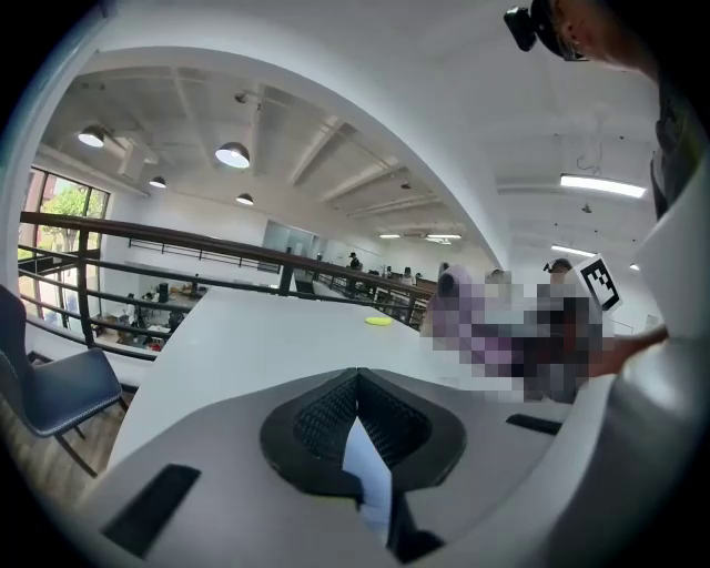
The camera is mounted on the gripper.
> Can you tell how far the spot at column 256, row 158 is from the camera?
4.1m
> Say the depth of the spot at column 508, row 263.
4.5m
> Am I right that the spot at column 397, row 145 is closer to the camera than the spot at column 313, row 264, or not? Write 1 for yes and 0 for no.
0
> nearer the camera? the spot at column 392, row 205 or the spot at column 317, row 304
The spot at column 317, row 304
